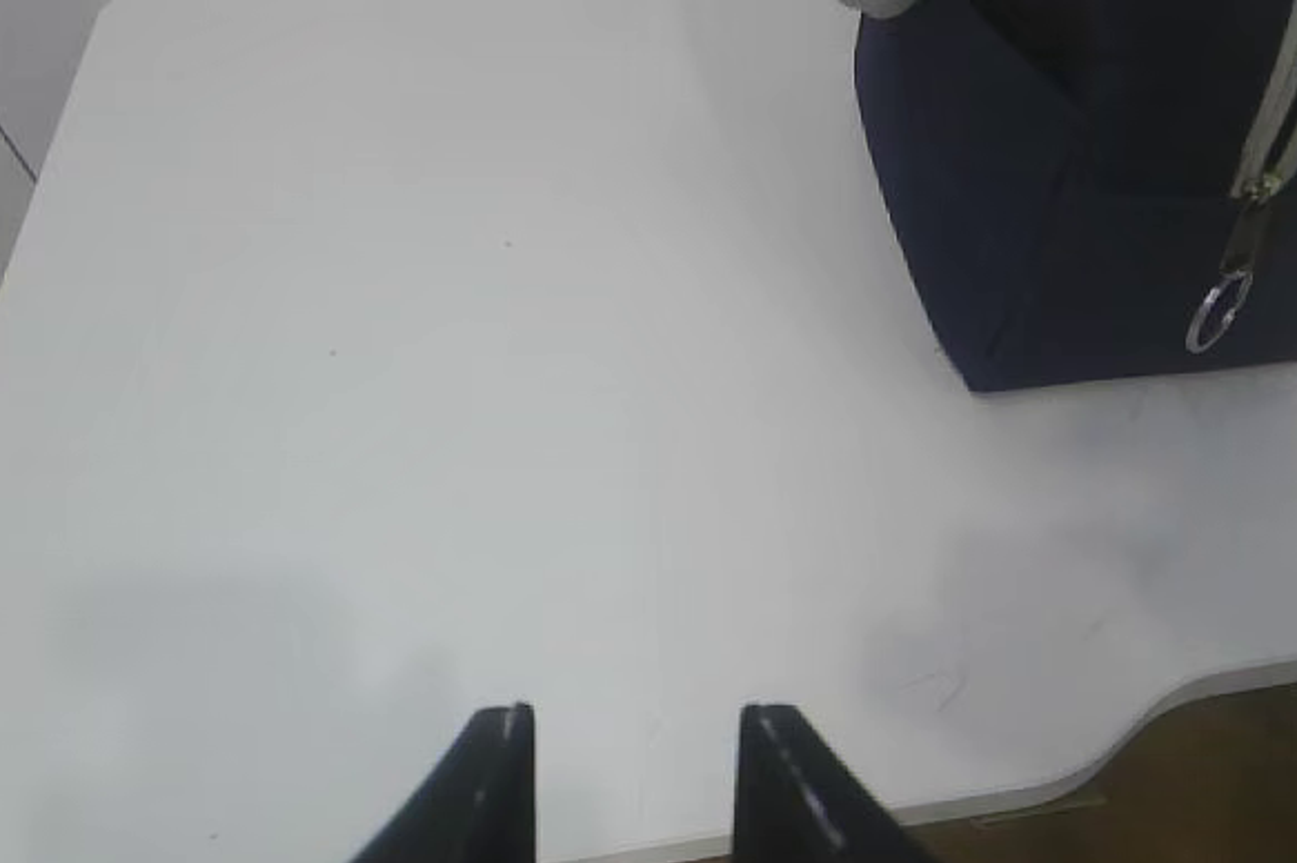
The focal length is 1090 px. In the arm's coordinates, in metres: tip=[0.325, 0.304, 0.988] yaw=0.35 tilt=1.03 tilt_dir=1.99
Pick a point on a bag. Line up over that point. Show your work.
Bag: at (1104, 181)
Where the gripper would land: below the image
Gap right in the image ≈ 0.125 m
Gap up in the image ≈ 0.220 m
Image right, in the arm's axes = (cos(yaw), sin(yaw)) = (cos(0.35), sin(0.35)) = (0.939, 0.343)
Image up, in the arm's axes = (-sin(yaw), cos(yaw)) = (-0.343, 0.939)
Move = gap right × image right + gap up × image up = 0.125 × (0.939, 0.343) + 0.220 × (-0.343, 0.939) = (0.042, 0.249) m
Goal = tip + move = (0.325, 0.304) + (0.042, 0.249) = (0.367, 0.553) m
Length of the move = √(0.042² + 0.249²) = 0.253 m
Lined up to begin with (within 0.02 m)? 0.253 ≥ 0.02, so no
